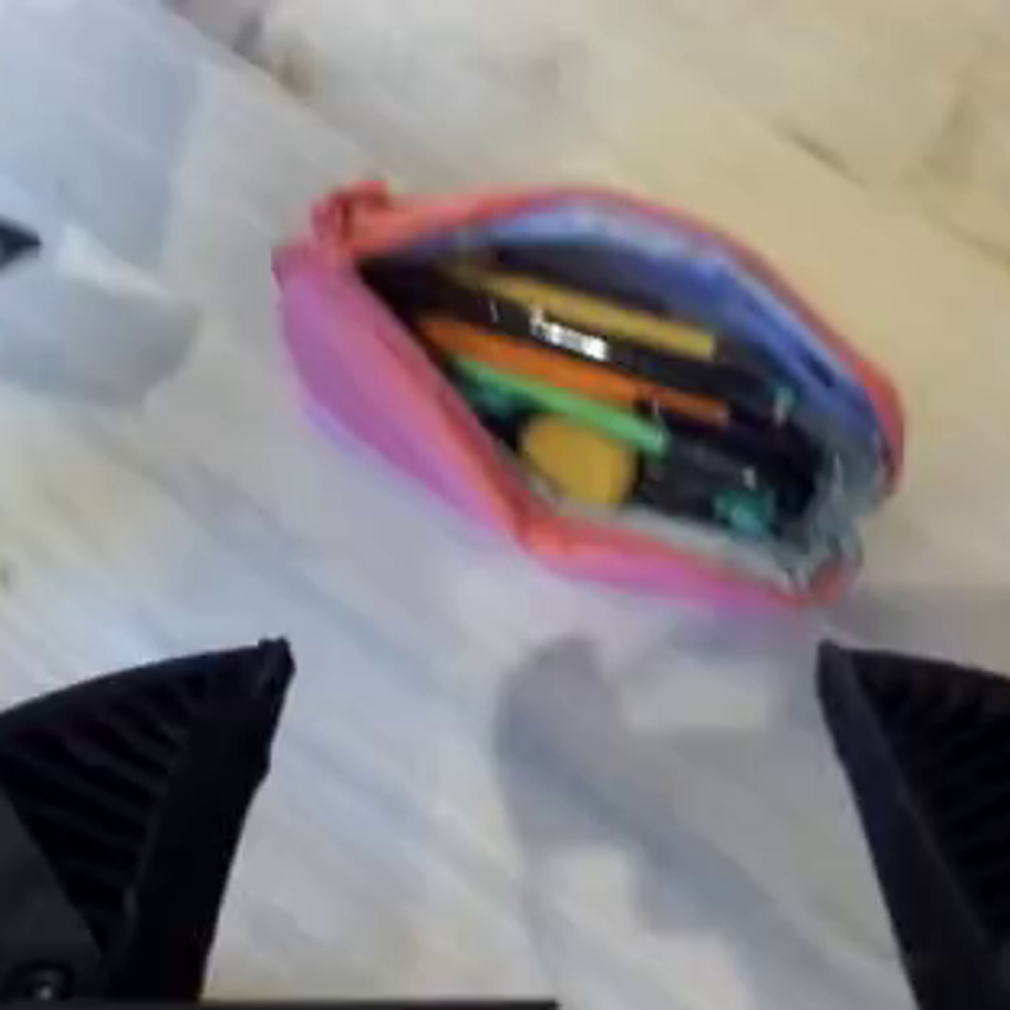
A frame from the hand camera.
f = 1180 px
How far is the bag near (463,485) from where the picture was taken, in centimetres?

37.6 centimetres

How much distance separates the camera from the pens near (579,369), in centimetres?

40.3 centimetres

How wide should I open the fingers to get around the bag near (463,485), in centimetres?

10.9 centimetres

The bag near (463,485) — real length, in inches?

7.9 inches

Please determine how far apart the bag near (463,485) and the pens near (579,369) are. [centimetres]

6.2 centimetres

